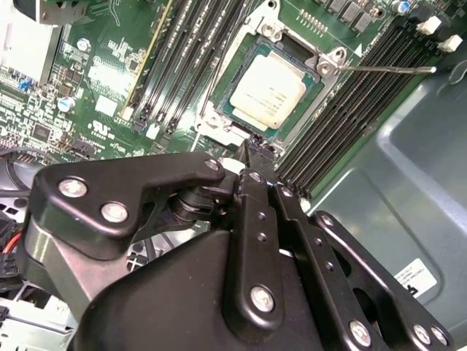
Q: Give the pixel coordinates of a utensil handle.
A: Can't see any utensil handle.
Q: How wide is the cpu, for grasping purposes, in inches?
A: 1.7 inches.
